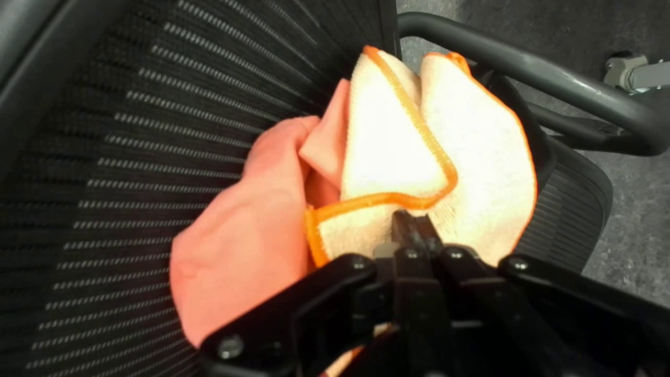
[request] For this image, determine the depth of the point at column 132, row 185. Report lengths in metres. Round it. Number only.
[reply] 0.17
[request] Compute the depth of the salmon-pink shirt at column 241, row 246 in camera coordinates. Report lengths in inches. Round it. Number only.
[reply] 7
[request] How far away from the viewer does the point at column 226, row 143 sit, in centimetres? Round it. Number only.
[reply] 20
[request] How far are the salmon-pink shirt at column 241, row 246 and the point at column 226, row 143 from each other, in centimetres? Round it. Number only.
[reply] 5
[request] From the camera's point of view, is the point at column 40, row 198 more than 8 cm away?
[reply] yes
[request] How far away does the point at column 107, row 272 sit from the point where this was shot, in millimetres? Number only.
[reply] 178
